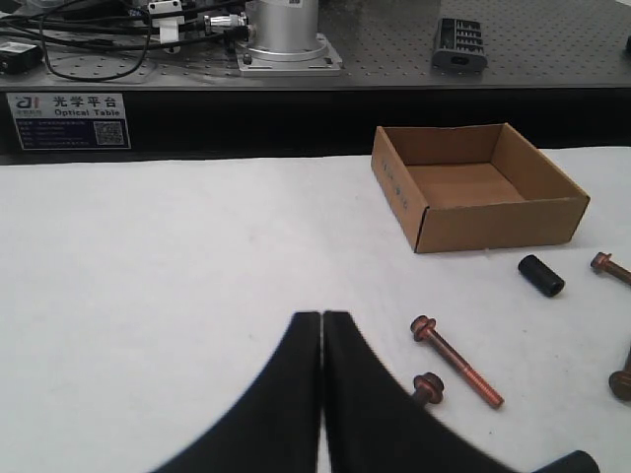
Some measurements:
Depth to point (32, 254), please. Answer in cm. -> 39.5
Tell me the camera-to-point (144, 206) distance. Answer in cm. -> 45.8
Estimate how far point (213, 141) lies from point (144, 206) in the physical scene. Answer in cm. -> 16.2
